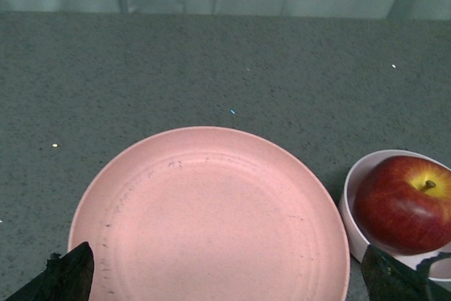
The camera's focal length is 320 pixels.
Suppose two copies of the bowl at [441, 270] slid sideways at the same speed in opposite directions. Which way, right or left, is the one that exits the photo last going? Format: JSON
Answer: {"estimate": "left"}
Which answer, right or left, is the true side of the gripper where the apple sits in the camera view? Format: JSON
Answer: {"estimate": "right"}
